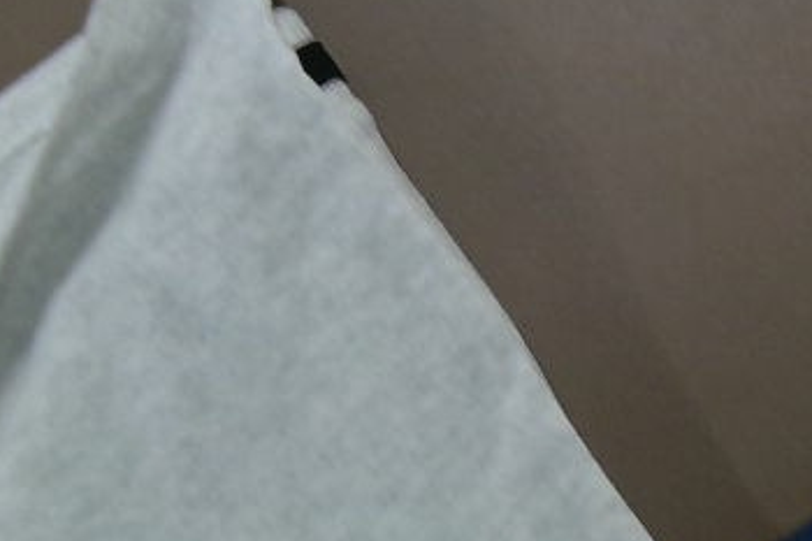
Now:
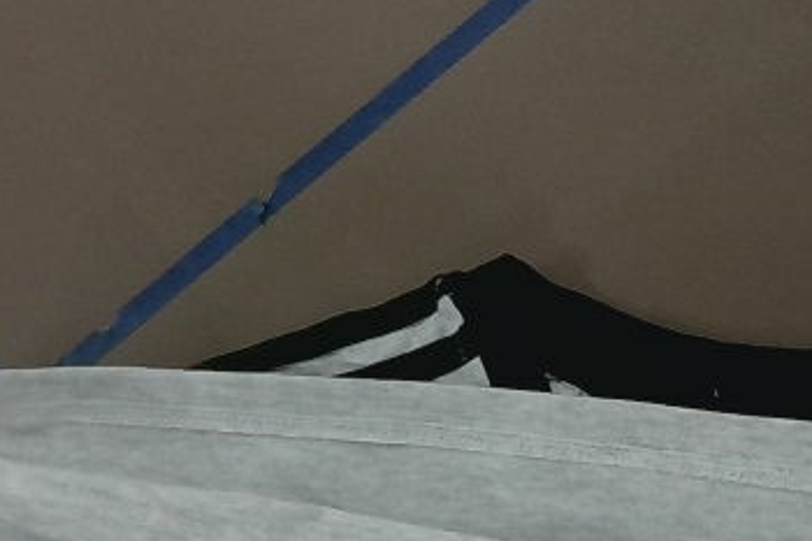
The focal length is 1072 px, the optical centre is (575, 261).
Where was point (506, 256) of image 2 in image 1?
out of view
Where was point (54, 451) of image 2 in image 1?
out of view
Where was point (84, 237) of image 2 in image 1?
out of view
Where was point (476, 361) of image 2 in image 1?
out of view
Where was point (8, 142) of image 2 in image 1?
out of view
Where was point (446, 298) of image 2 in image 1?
out of view
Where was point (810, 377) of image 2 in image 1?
out of view
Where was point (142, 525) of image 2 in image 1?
out of view
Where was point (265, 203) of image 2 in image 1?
out of view
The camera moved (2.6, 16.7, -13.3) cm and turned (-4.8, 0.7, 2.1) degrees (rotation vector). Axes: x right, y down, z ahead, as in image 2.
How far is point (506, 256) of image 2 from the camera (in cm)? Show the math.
Match in image 1: out of view, so can't triangulate
Estimated depth: about 36.0 cm
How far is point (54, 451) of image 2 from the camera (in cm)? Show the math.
Match in image 1: out of view, so can't triangulate
Estimated depth: about 38.7 cm
